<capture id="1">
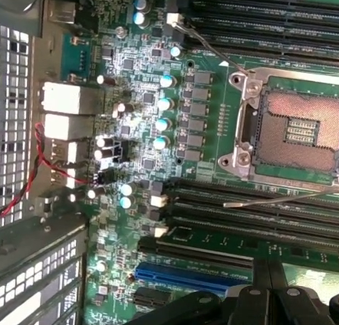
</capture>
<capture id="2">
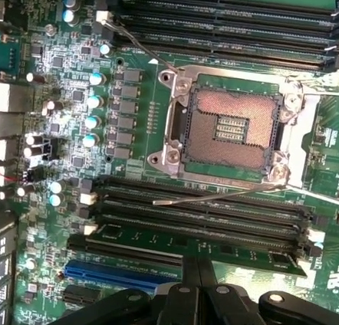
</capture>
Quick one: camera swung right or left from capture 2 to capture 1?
left
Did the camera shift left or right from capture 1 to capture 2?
right
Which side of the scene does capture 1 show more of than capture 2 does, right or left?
left
